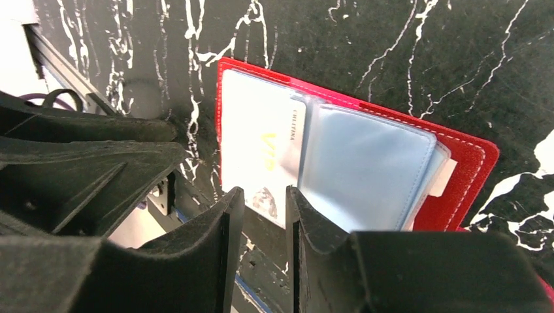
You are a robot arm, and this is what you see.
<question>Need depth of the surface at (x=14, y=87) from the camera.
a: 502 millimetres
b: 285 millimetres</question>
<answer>a</answer>
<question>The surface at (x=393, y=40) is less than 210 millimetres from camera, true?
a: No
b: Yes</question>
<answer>b</answer>
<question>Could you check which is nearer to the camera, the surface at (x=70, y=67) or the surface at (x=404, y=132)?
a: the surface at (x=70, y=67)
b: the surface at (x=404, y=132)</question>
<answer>b</answer>
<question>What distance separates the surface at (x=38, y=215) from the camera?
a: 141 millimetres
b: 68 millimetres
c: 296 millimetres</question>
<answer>a</answer>
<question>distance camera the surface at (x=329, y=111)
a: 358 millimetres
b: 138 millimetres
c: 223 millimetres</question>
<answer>b</answer>
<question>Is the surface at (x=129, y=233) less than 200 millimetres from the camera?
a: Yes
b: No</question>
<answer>b</answer>
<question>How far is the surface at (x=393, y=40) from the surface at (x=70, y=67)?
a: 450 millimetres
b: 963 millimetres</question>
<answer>a</answer>
